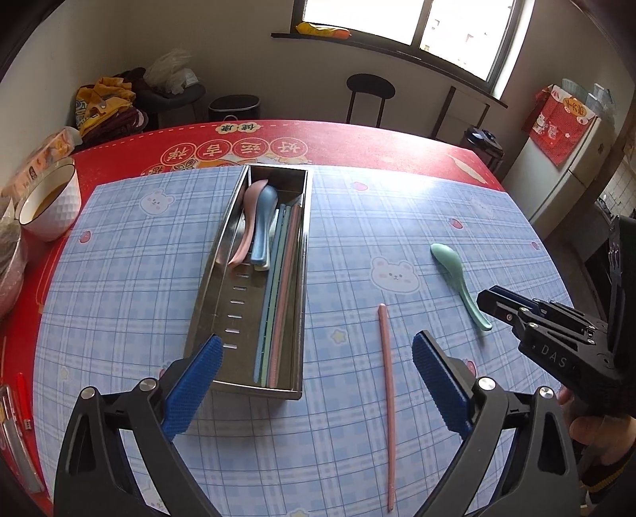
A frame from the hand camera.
Find out if the bin at (234, 107) is farther than 2 m from the camera
Return a boolean. -> false
Give me the depth of the stool at (371, 85). Report lengths in m. Tell me briefly. -> 0.950 m from the camera.
What's the camera depth reading for the steel utensil tray at (223, 255)? Report lengths in m. Tell me briefly. -> Maybe 0.251 m.
